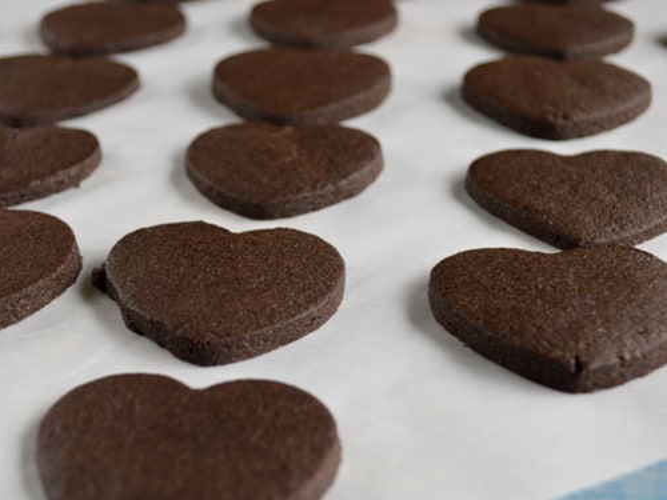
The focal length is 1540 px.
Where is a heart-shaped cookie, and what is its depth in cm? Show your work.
Pixel: (223, 288)
Edge pixels: (95, 283), (340, 291)
Apparent span = sqrt((340 - 95)^2 + (291 - 283)^2) = 245 px
Real span: about 6.4 cm
Distance from the camera = focal length * real span / apparent span = 1540 * 6.4 / 245 = 40.2 cm
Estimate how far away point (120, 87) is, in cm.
52.3
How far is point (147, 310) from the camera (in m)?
0.396
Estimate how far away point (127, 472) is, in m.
0.346
